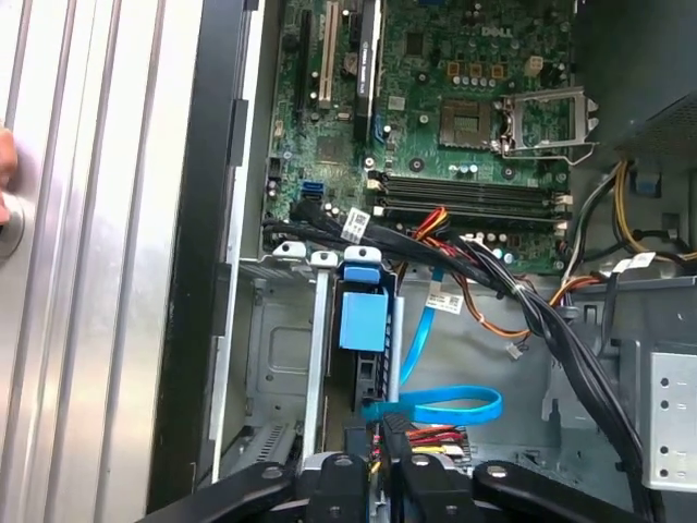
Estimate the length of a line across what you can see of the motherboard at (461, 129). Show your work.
Physical span ≈ 23.8 cm
Edges: (275, 114), (569, 138)
Apparent span = sqrt((569 - 275)^2 + (138 - 114)^2) = 295 px
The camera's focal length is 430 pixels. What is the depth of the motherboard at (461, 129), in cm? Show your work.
Distance from the camera = focal length * physical span / apparent span = 430 * 23.8 / 295 = 34.7 cm
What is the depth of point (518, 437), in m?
0.35
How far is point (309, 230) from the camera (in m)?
0.29
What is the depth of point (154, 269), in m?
0.36
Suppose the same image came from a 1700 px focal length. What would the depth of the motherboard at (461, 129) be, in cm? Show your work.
Distance from the camera = focal length * physical span / apparent span = 1700 * 23.8 / 295 = 137.2 cm
